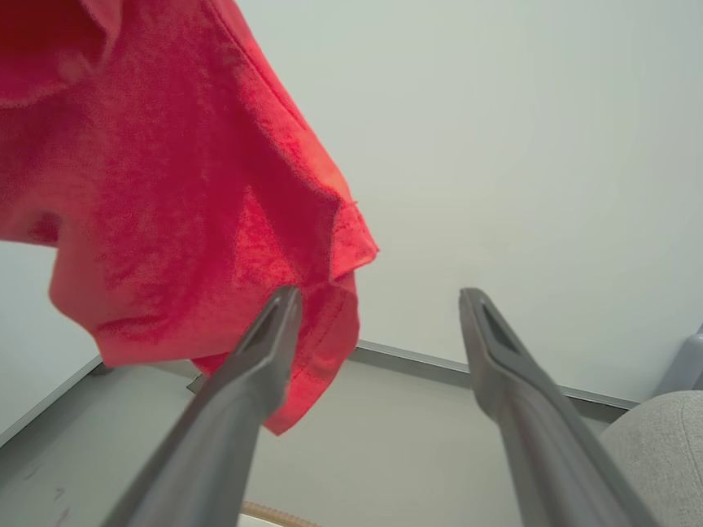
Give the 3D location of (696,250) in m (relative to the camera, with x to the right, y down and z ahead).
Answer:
(0.461, -0.018, 0.505)

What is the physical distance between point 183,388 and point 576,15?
2.756 feet

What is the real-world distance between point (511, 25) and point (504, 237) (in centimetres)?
27.6

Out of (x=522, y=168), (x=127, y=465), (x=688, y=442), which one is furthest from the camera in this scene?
(x=127, y=465)

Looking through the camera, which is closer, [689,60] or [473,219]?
[689,60]

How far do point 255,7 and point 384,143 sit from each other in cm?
25.0

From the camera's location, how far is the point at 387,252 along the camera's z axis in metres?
0.65

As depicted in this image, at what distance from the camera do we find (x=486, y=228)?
584mm

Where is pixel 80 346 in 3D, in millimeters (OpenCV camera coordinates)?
(-453, 139, 670)

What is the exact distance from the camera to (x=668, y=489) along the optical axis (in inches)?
11.16

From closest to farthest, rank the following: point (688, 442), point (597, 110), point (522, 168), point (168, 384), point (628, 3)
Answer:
1. point (688, 442)
2. point (628, 3)
3. point (597, 110)
4. point (522, 168)
5. point (168, 384)

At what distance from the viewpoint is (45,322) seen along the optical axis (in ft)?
1.99

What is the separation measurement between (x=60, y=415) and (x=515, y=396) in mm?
873

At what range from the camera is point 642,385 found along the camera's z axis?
24.47 inches

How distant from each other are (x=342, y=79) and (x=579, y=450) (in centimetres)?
56.5

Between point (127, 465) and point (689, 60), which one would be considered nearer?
point (689, 60)

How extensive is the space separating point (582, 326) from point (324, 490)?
0.47m

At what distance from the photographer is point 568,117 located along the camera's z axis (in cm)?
48.5

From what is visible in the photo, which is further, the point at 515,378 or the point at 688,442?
the point at 688,442

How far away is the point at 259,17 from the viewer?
0.54m

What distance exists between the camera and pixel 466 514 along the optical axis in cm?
56.2

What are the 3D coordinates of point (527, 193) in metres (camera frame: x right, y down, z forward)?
(0.245, -0.096, 0.543)

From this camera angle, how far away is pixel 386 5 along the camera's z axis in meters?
0.49
